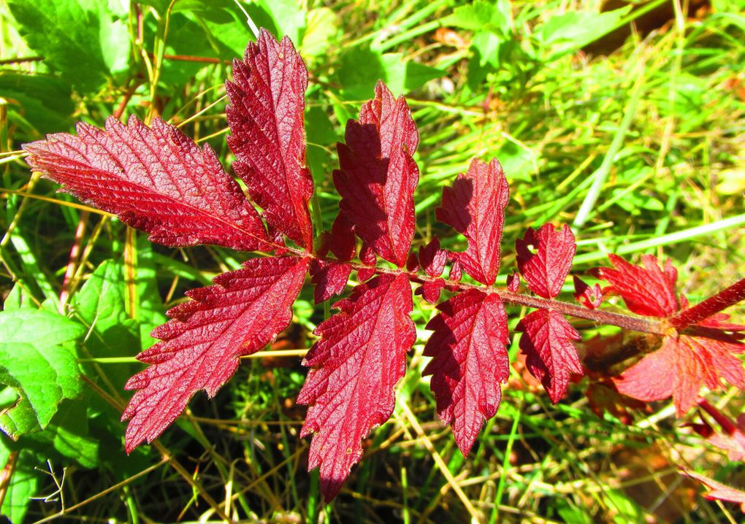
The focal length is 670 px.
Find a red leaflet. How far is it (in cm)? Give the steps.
Pixel: (153, 182)
Endpoints: (25, 144), (264, 231)
Apparent size = sqrt((264 - 25)^2 + (231 - 144)^2) = 254 px
Real size: about 4.5 cm
Depth = focal length * real size / apparent size = 670 * 4.5 / 254 = 11.9 cm
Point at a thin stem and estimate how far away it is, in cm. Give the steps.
Pixel: (526, 299)
Endpoints: (291, 252), (667, 329)
Apparent size = sqrt((667 - 291)^2 + (329 - 252)^2) = 384 px
Real size: about 7.2 cm
Depth = focal length * real size / apparent size = 670 * 7.2 / 384 = 12.6 cm
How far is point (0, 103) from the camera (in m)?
0.151
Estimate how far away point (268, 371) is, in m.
0.183
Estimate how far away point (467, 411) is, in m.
0.116
